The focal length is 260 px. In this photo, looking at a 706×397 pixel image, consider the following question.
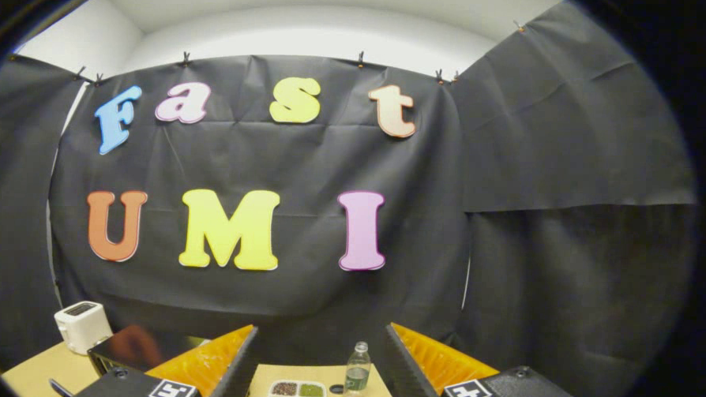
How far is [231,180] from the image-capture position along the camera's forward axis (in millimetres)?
807

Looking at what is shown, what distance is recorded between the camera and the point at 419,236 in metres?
0.91

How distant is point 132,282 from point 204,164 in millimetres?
563

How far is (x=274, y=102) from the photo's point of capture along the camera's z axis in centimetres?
91.1

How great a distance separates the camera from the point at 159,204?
0.68 meters

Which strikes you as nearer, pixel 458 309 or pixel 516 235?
pixel 516 235

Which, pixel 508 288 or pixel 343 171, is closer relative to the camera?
pixel 508 288

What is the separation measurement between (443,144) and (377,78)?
0.45 meters

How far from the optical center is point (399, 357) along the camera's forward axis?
4.01 inches

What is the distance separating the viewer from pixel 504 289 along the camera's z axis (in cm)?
68.5

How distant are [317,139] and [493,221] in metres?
0.72

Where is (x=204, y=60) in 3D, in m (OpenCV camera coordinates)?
(-0.631, -0.764, 0.842)

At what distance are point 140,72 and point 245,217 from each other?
1026 millimetres

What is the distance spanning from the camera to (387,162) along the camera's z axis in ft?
3.13

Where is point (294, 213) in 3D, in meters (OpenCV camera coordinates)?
(-0.199, 0.056, 0.841)

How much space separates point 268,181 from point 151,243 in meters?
0.49

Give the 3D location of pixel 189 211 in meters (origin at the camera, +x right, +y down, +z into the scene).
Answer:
(-0.558, 0.037, 0.734)

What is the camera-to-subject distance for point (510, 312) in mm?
625

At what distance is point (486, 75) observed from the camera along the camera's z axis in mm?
838

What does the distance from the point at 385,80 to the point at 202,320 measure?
1357mm
